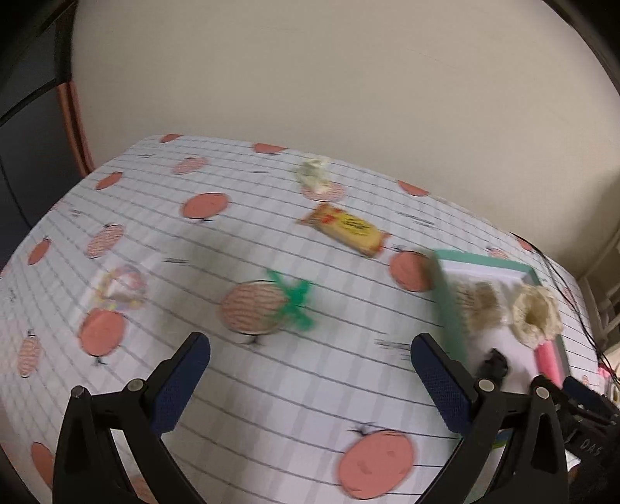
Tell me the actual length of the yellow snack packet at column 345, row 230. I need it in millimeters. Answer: 98 mm end to end.
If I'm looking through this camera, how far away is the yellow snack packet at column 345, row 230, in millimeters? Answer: Estimated at 268 mm.
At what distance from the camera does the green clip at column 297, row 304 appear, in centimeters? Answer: Roughly 22.5 cm.
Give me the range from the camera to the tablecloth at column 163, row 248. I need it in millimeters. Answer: 251 mm or so.
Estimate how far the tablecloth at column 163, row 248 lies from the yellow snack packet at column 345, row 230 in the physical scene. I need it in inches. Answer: Approximately 8.7 in.
